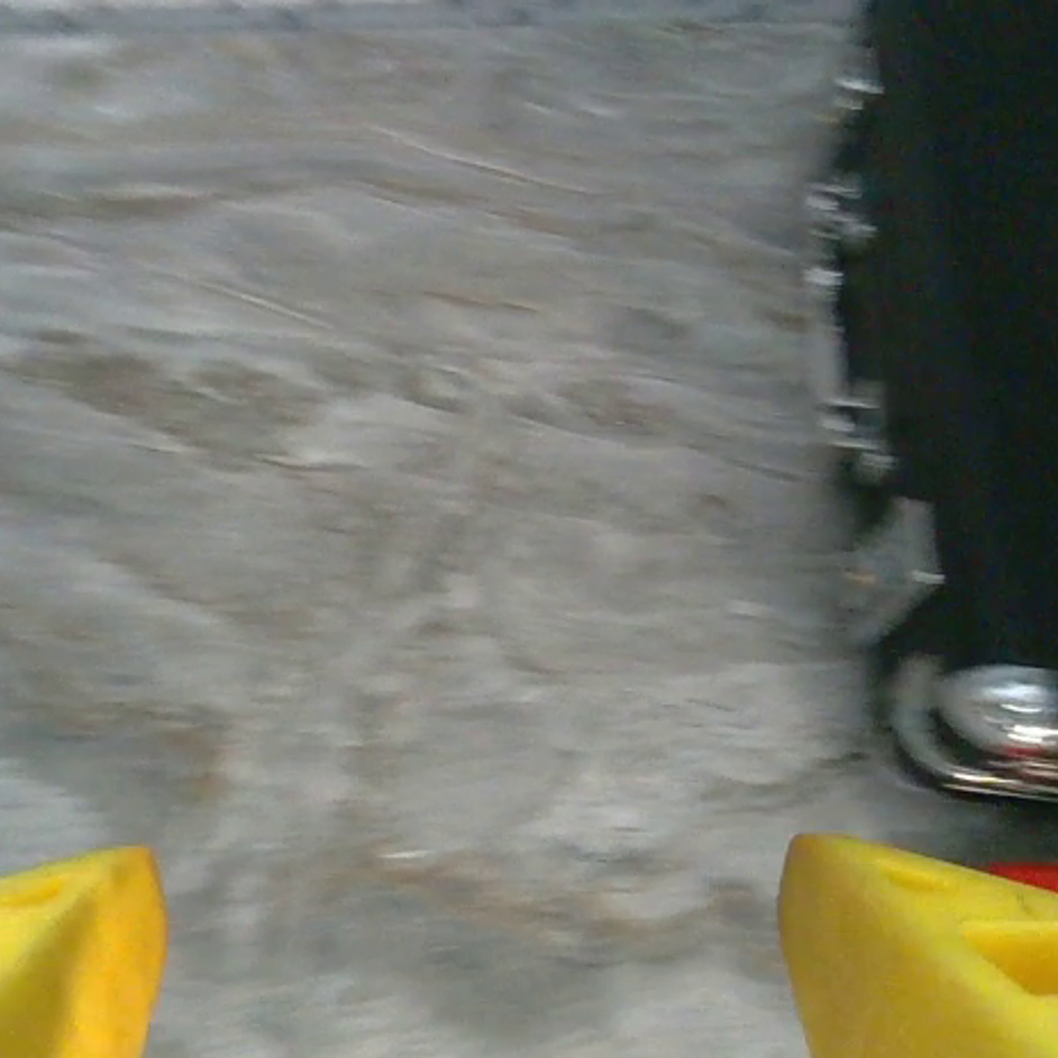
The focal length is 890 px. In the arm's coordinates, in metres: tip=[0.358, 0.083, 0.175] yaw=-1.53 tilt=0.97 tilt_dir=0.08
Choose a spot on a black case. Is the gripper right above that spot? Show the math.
Black case: pixel (1031, 343)
Spot straight below the gripper: (507, 994)
Offset right in the picture ~ 0.147 m
Offset up in the picture ~ 0.148 m
Picture right, in the arm's axes = (cos(yaw), sin(yaw)) = (cos(-1.53), sin(-1.53)) = (0.041, -0.999)
Picture up, in the arm's axes = (-sin(yaw), cos(yaw)) = (0.999, 0.041)
Move = offset right * picture right + offset up * picture up = 0.147 * (0.041, -0.999) + 0.148 * (0.999, 0.041) = (0.154, -0.141) m
New position = tip + move = (0.358, 0.083) + (0.154, -0.141) = (0.512, -0.058) m
Distance to move = sqrt(0.154**2 + (-0.141)**2) = 0.209 m
Lined up (within 0.02 m)? 0.209 >= 0.02, so no
